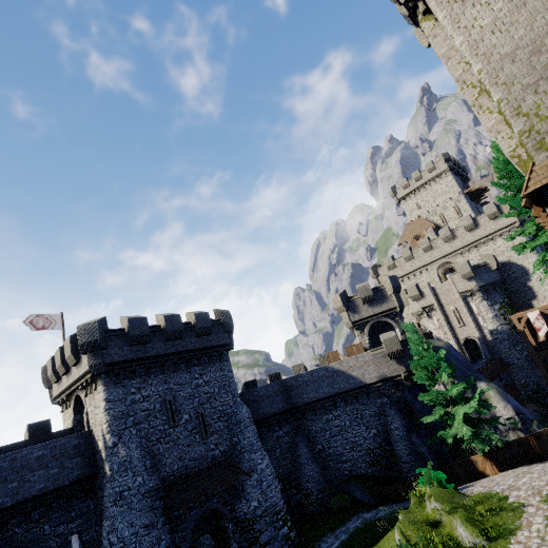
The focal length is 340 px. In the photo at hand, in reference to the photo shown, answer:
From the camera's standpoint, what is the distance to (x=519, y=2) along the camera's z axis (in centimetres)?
1227

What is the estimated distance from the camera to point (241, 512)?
73.6 feet

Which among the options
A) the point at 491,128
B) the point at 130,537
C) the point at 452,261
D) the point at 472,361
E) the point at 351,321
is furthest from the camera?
the point at 452,261

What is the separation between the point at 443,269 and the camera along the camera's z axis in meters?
47.9

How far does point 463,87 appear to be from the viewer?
1451 cm

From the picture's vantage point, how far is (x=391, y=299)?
34.2 metres

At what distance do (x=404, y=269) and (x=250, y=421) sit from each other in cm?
3530

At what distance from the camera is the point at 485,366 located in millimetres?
35096

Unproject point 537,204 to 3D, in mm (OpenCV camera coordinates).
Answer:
(9842, -2554, 12519)

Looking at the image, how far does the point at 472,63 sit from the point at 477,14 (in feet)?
6.12

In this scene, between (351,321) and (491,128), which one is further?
(351,321)

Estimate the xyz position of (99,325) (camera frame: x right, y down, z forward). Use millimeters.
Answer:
(-10898, 3227, 21134)

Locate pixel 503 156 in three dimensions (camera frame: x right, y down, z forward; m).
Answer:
(14.79, -7.55, 21.69)

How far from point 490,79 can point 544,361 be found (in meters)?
37.0

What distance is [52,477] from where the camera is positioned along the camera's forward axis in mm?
19387

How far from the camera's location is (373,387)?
29.0m

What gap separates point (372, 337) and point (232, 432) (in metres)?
19.9

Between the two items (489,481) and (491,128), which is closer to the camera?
(491,128)

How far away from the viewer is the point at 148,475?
19727 millimetres

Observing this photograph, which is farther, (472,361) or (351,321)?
(472,361)

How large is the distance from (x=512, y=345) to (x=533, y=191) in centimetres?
3504

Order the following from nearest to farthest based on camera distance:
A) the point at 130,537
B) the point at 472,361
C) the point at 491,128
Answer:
1. the point at 491,128
2. the point at 130,537
3. the point at 472,361

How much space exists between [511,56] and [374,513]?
26.8 metres
